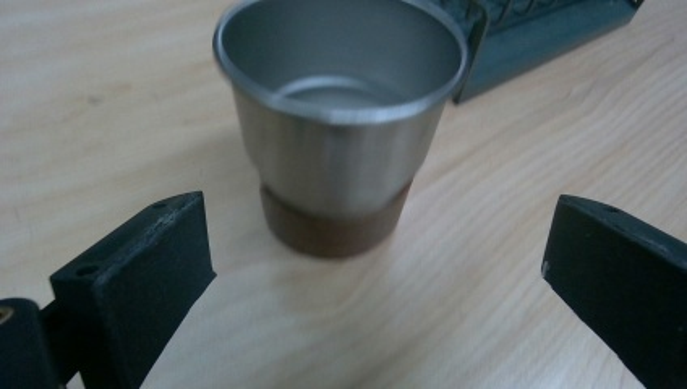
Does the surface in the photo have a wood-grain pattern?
Yes, it does.
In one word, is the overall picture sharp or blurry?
Blurry
What's the camera depth reading for the steel cup at (x=341, y=122)?
9.4 centimetres.
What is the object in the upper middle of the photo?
It is a silver metal cup.
